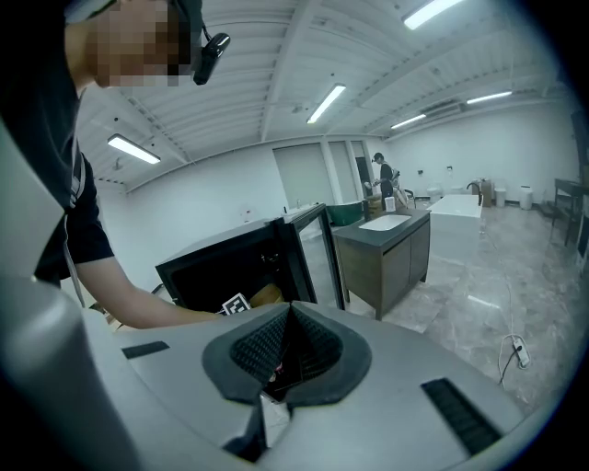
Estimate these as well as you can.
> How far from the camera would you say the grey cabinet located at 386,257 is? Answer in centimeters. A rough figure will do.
Approximately 76 centimetres
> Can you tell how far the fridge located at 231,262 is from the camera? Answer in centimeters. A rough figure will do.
Approximately 40 centimetres
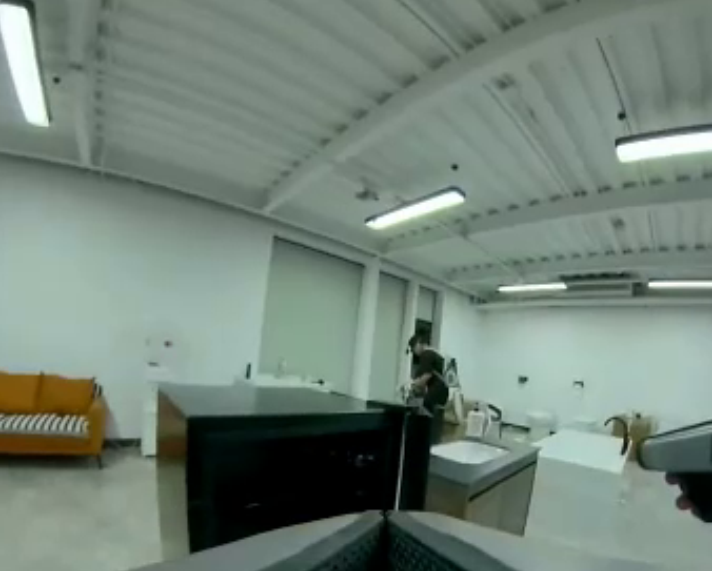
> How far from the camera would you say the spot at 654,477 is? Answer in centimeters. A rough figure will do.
Approximately 238 centimetres
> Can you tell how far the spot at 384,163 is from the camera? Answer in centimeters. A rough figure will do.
Approximately 304 centimetres
